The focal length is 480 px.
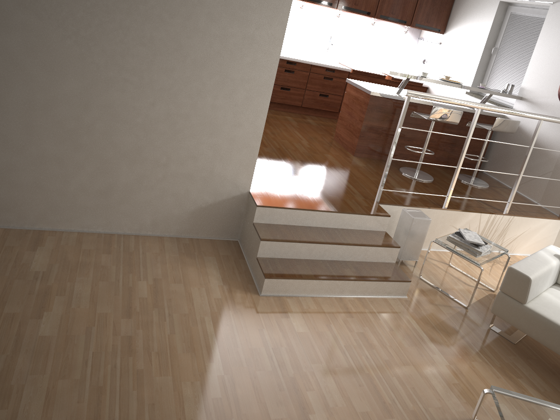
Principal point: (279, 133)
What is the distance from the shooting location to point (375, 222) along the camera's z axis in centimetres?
407

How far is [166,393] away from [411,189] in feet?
10.6

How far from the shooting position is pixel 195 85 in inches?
138

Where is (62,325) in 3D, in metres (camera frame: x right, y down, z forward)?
(-1.22, 1.07, 2.68)

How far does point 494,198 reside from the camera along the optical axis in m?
5.26

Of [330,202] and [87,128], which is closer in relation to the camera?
[87,128]

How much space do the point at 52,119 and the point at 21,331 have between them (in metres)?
1.38

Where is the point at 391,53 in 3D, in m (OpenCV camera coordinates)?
(1.85, -1.32, 7.92)

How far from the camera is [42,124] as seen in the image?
3298 millimetres

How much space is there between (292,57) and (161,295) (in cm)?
436

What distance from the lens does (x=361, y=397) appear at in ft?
8.72

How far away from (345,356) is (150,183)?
185 centimetres

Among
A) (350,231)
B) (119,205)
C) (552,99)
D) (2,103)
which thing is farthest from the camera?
(552,99)

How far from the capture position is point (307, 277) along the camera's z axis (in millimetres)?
3432

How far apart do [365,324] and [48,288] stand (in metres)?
2.07

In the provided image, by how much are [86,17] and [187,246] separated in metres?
1.84

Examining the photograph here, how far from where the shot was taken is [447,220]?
182 inches

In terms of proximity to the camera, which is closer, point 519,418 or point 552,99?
point 519,418

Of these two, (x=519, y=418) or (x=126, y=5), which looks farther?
(x=126, y=5)

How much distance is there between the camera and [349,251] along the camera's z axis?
378 centimetres

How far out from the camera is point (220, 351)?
9.03 ft

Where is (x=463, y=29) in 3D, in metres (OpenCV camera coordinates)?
(2.67, -1.52, 6.97)

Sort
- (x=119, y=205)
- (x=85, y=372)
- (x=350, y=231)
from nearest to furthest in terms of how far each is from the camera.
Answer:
1. (x=85, y=372)
2. (x=119, y=205)
3. (x=350, y=231)
